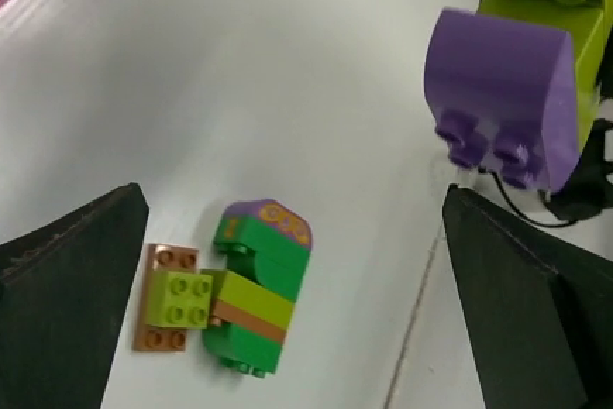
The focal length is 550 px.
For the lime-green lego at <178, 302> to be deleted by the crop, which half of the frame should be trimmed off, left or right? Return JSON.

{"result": "left"}

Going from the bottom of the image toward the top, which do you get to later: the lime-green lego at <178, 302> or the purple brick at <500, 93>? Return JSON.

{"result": "the purple brick"}

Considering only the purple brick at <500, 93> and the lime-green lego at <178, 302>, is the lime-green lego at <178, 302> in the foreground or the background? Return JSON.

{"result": "the background"}

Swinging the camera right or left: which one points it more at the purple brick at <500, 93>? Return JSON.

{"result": "right"}

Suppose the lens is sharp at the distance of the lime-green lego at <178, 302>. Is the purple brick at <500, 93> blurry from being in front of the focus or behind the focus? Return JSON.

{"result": "in front of the focus"}

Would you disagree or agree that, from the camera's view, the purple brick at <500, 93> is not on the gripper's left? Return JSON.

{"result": "agree"}

